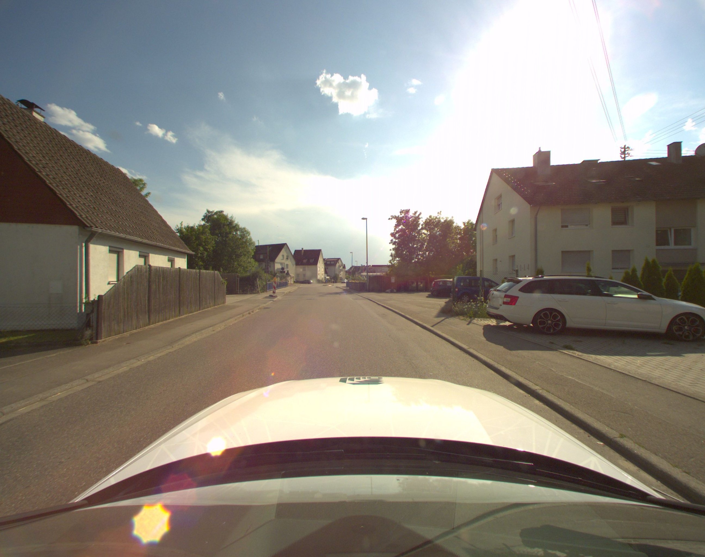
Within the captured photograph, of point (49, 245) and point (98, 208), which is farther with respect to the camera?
point (98, 208)

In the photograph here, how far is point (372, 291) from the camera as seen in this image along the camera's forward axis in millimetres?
29367

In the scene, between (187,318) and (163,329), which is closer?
(163,329)

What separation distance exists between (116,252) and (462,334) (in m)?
11.1

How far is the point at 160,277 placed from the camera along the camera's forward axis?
859cm

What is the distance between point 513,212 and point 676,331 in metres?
15.8

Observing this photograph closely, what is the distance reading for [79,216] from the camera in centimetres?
721

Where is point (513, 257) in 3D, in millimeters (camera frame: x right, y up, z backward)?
(12052, 1513, -20388)

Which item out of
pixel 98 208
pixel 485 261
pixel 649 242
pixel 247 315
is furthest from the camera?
pixel 485 261

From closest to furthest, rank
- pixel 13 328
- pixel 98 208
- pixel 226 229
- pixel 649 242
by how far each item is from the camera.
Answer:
pixel 13 328, pixel 98 208, pixel 649 242, pixel 226 229

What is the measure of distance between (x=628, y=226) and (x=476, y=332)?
16.7 meters

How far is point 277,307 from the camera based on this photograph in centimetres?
1589

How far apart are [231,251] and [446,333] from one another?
3254 centimetres

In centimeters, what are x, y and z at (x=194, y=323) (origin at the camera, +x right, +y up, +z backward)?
(-591, -167, -957)

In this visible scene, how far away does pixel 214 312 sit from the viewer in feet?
41.1

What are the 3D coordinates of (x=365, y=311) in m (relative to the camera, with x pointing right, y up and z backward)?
(0.40, -1.64, -12.72)

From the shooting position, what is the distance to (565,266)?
55.4 feet

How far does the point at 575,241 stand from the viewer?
1657 centimetres

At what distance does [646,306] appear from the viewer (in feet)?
19.8

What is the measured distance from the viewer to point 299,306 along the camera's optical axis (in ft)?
51.1

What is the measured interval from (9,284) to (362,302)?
555 inches

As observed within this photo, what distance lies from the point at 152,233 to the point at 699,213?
2948 cm

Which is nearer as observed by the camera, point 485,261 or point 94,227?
point 94,227
